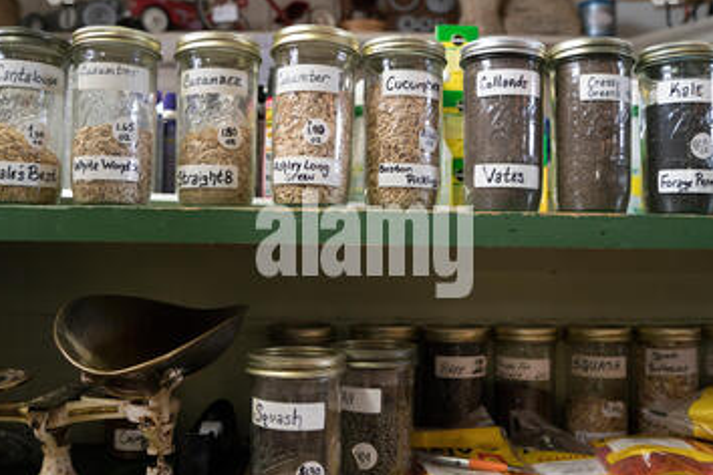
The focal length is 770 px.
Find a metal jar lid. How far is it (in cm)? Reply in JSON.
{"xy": [297, 363], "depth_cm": 69.8}
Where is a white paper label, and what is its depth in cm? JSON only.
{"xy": [289, 415], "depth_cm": 69.5}
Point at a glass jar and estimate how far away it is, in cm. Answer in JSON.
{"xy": [295, 445], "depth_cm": 69.7}
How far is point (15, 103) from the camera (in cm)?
73.2
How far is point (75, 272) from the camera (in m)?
0.99
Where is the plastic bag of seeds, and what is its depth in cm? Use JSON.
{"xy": [675, 463], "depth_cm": 75.5}
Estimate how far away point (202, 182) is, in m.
0.72
